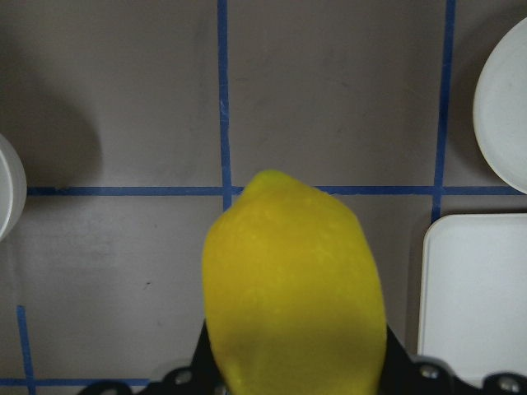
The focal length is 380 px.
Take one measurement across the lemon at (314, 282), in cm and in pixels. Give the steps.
Physical size ≈ 6.3 cm
Opposite edges: (202, 282), (380, 282)
Apparent size = 380 - 202 = 178 px
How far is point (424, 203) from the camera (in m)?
0.435
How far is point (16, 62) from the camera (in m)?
0.400
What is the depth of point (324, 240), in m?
0.125
